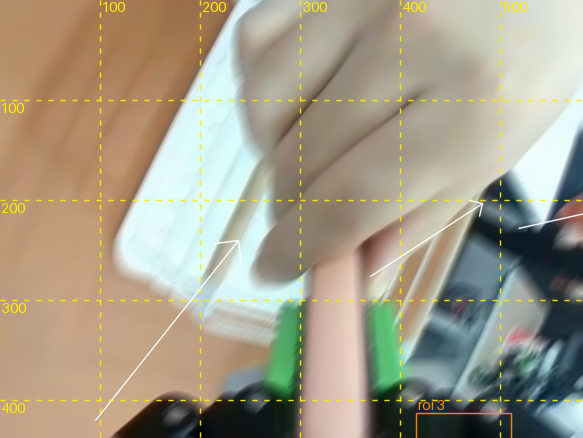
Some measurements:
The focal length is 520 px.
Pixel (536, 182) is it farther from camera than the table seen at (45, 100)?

yes

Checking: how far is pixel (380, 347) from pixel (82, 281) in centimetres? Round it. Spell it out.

thirty-seven centimetres

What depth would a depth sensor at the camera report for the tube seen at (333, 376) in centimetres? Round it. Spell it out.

eleven centimetres

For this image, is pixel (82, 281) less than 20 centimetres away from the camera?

no

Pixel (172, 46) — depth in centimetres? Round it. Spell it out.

forty-three centimetres

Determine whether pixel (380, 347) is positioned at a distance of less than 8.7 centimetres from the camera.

no

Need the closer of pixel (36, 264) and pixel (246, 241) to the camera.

pixel (36, 264)

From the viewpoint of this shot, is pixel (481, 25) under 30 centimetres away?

yes

